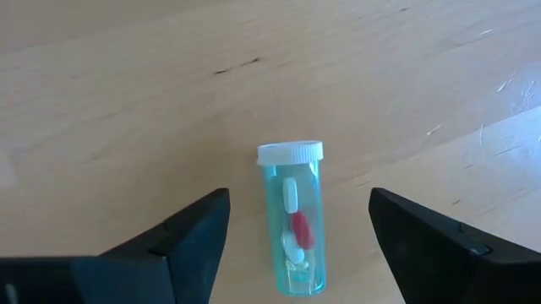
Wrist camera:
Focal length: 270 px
1. What distance separates the spot at pixel (296, 182) from the camera?
The camera is 11.1 centimeters from the spot at pixel (296, 182).
2. Is the spot at pixel (249, 204) farther from the camera than the spot at pixel (511, 137), or is it the other way around?
The spot at pixel (511, 137), I'd say.
3. Of the spot at pixel (449, 273) and the spot at pixel (412, 63), which is a longer way from the camera?
I'd go with the spot at pixel (412, 63).
4. Looking at this photo, what's the depth of the spot at pixel (363, 206)?
About 13.7 centimeters from the camera.
